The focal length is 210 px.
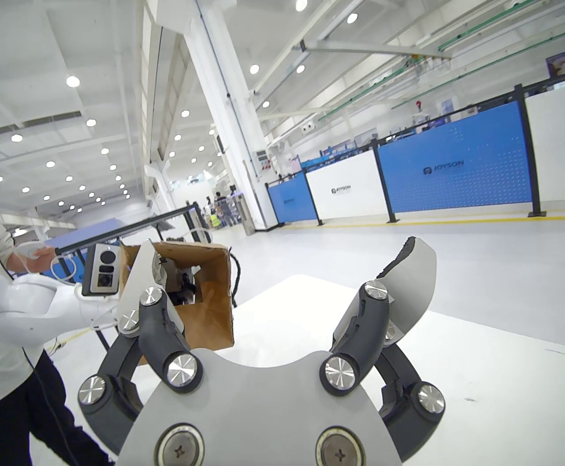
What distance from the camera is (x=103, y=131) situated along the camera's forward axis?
4.925m

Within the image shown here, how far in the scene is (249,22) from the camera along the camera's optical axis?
12.799 ft

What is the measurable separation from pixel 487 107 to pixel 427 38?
17.055 feet

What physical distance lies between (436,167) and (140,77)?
5.262 metres

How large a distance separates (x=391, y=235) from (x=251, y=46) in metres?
4.857

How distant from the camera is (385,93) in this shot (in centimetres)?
548.3

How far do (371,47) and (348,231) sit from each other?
4228 mm

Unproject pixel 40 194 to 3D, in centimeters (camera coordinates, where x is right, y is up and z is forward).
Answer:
(-577.0, 87.6, 537.2)

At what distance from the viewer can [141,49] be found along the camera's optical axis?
139.65 inches

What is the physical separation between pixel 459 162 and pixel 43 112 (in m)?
6.336

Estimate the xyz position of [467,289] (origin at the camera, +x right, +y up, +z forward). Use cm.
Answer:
(128.8, -39.3, 126.4)

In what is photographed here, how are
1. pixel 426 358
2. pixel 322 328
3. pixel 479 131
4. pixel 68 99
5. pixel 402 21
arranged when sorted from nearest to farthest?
pixel 426 358 → pixel 322 328 → pixel 479 131 → pixel 68 99 → pixel 402 21

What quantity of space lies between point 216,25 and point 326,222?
3.694m

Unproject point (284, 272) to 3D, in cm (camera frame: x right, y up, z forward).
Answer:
(19.8, -50.7, 243.8)

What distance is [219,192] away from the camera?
18.282ft

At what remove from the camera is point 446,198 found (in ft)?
7.467

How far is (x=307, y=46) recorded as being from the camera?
3.494 meters

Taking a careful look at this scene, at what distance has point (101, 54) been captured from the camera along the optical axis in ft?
10.756

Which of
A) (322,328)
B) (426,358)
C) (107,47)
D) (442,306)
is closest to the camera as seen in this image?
(426,358)

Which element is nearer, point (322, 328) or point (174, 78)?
point (322, 328)

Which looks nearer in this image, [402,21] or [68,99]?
[68,99]

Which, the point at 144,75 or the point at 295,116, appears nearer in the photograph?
the point at 144,75

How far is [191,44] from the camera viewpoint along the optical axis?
131.30 inches
